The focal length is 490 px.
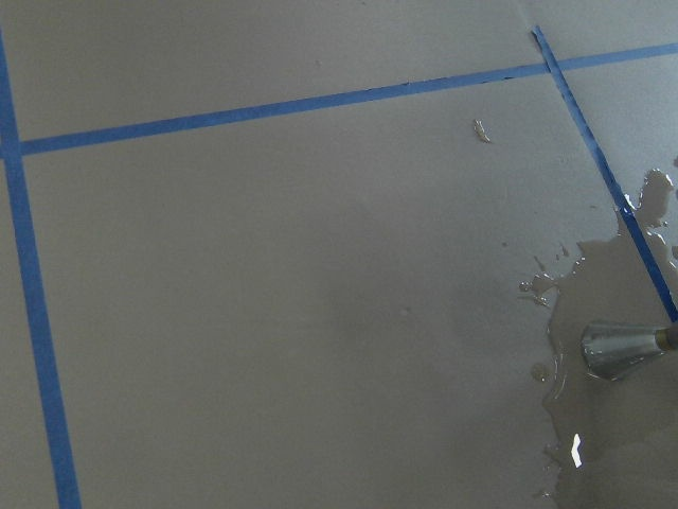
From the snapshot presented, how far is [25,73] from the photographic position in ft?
1.020

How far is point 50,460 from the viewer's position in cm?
25.1

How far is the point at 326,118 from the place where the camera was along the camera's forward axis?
1.138 feet

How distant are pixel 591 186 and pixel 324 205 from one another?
210 millimetres

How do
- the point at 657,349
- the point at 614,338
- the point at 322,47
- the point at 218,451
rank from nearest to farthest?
the point at 218,451 < the point at 657,349 < the point at 614,338 < the point at 322,47

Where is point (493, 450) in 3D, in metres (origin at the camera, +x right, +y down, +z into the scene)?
(0.094, 0.118, 0.300)

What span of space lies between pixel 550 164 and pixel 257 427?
28.3 centimetres

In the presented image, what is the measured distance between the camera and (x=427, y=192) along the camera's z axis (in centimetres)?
34.5

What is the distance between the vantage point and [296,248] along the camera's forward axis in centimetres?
31.3

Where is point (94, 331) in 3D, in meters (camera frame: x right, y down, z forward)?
(-0.136, 0.041, 0.274)

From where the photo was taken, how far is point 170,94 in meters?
0.327

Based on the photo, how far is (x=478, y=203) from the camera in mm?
351

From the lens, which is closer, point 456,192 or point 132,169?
point 132,169

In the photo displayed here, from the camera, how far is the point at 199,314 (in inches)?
11.36

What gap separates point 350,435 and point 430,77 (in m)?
0.264

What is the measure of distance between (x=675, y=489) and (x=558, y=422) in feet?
0.293

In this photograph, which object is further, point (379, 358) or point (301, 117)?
point (301, 117)

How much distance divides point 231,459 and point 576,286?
256mm

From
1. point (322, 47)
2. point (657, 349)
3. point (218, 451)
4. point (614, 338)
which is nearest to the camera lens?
point (218, 451)

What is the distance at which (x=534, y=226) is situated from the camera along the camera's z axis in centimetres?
35.5

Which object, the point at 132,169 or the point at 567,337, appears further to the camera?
the point at 567,337

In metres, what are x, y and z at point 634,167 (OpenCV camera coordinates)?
(0.235, -0.072, 0.392)

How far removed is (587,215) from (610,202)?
0.026 metres
